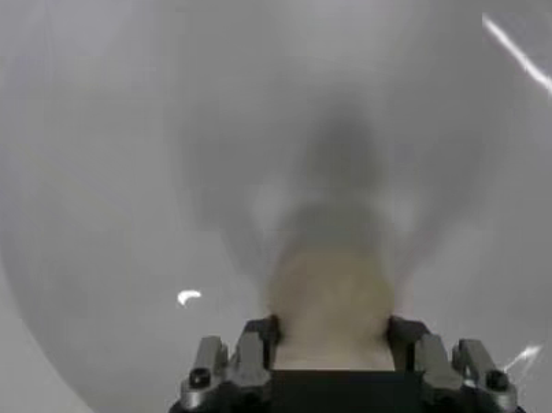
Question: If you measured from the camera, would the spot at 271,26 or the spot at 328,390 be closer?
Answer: the spot at 328,390

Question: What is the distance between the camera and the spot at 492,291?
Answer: about 0.25 m

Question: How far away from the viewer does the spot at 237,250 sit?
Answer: about 0.26 m

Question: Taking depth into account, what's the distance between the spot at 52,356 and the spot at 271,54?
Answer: about 0.21 m

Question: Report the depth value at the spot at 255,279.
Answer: about 0.26 m

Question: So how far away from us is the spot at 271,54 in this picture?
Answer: about 0.25 m

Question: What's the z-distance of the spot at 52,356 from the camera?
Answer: about 0.26 m

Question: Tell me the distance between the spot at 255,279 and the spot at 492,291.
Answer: about 0.14 m

